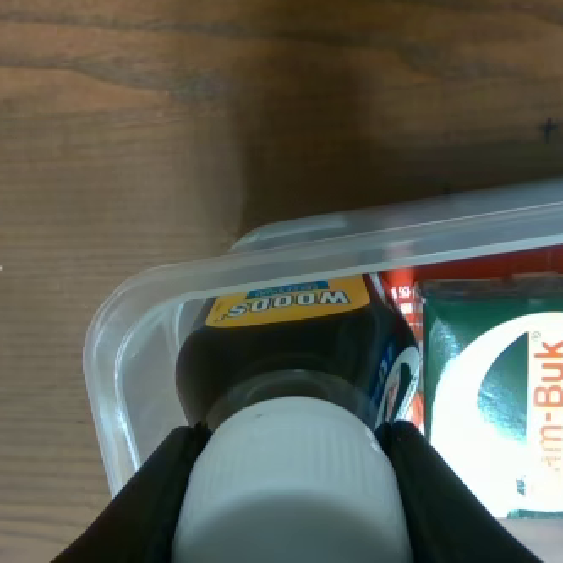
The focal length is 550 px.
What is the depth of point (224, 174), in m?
0.196
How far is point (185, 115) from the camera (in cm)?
19.2
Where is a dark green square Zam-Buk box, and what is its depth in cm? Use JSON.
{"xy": [550, 349], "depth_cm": 13.9}
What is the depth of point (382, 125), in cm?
18.7
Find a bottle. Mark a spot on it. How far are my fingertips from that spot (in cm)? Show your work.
Where the fingertips would meet: at (272, 454), depth ~ 9.5 cm
Bottle: at (298, 360), depth ~ 9.1 cm
Ahead = object depth - fingertip depth = 9.1 - 9.5 = -0.4 cm
Right of the fingertips ~ 0.4 cm
Down from the fingertips ~ -1.7 cm
Total distance = sqrt(ahead**2 + right**2 + down**2) = sqrt((-0.4)**2 + 0.4**2 + (-1.7)**2) = 1.8 cm
